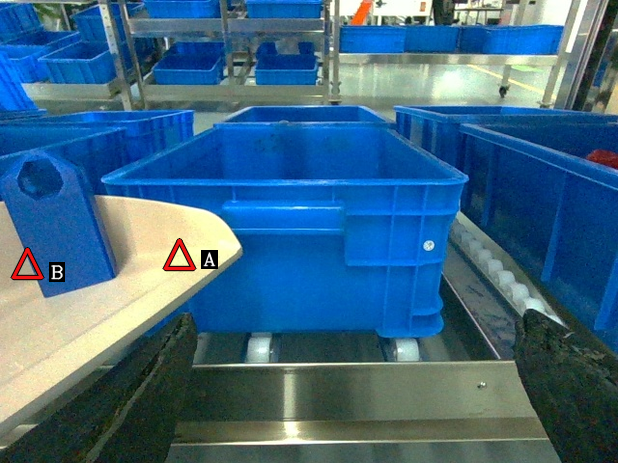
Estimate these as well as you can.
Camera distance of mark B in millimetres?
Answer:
282 mm
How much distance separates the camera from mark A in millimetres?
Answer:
311 mm
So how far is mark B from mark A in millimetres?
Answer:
106 mm
